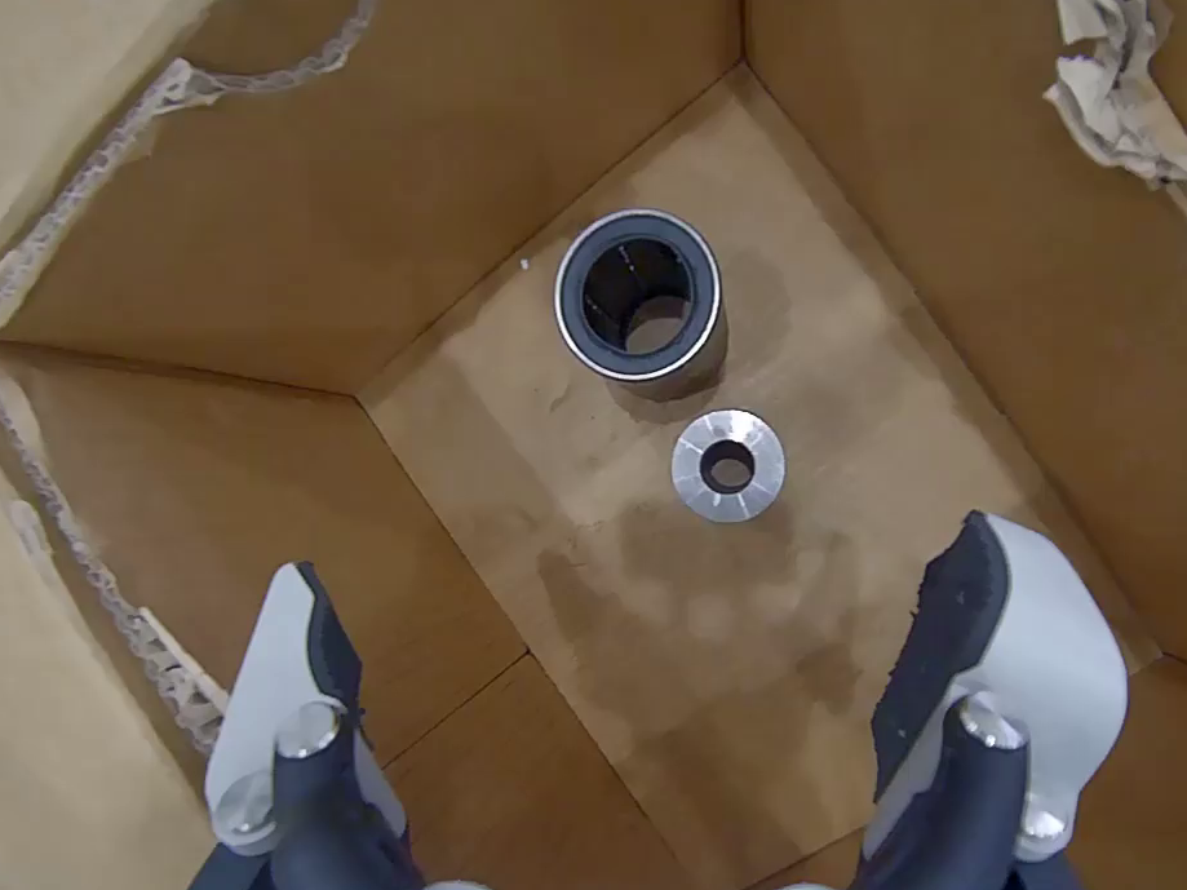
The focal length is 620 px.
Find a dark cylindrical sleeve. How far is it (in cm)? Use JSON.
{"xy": [636, 296], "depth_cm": 23.7}
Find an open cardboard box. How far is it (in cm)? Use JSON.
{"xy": [243, 129], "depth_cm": 13.7}
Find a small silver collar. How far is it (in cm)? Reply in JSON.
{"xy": [730, 468], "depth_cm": 21.6}
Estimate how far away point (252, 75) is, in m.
0.131
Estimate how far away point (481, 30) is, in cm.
15.4
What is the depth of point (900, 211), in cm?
20.3
